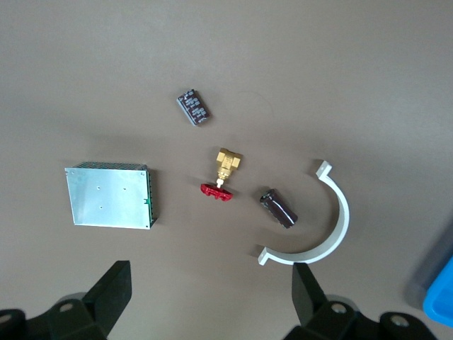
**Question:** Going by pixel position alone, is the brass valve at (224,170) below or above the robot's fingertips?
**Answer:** In the picture, the brass valve at (224,170) is above the robot's fingertips.

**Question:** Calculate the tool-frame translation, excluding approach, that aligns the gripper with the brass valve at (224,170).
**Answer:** To center the brass valve at (224,170) on the tool axis, the gripper moves 4 mm to the right and 44 mm up.

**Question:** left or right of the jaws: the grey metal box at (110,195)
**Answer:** In the photo, the grey metal box at (110,195) is found to the left of the gripper.

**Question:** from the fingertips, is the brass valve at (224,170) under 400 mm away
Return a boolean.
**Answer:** True

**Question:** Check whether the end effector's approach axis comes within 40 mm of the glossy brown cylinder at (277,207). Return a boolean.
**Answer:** False

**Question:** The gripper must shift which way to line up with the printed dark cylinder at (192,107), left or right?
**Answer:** Relative to my fingers, the printed dark cylinder at (192,107) is on my left.

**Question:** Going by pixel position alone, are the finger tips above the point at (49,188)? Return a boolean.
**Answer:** False.

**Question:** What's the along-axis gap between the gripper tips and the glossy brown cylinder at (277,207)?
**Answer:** The axial distance from the jaws to the glossy brown cylinder at (277,207) is 259 mm.

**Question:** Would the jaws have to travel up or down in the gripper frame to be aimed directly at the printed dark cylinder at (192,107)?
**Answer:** To aim directly at the printed dark cylinder at (192,107), the end effector must shift, in its own frame, up.

